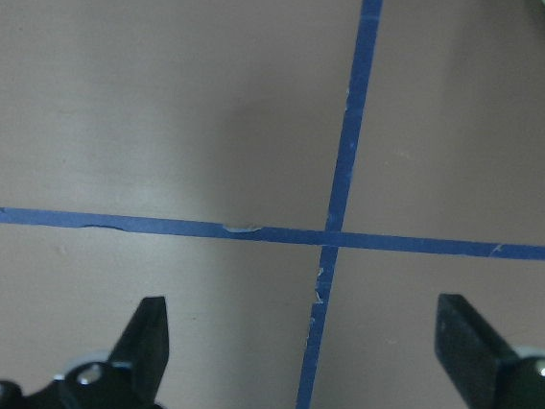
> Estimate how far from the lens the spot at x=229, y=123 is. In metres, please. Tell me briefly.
In this image, the depth of the spot at x=229, y=123 is roughly 0.234 metres.
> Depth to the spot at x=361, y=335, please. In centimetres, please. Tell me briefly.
The distance from the camera to the spot at x=361, y=335 is 29.3 centimetres.
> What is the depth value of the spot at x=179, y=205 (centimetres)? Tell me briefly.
The spot at x=179, y=205 appears at a camera distance of 25.2 centimetres.
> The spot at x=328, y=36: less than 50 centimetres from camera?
yes
